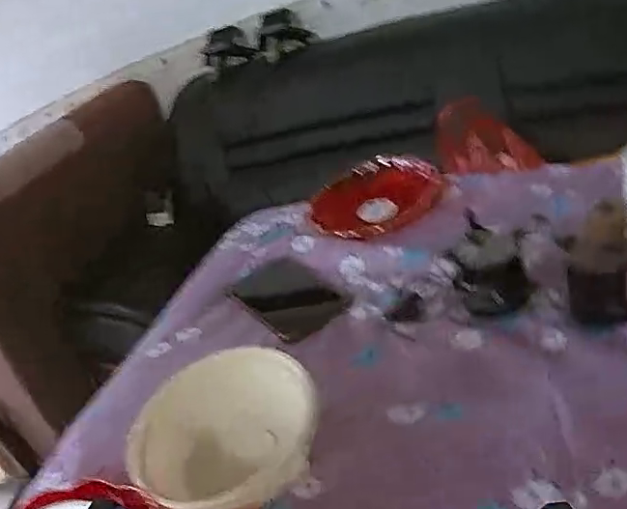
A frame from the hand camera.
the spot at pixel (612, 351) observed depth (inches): 15.7
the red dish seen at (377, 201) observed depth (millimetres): 746
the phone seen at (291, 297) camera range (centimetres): 61.2
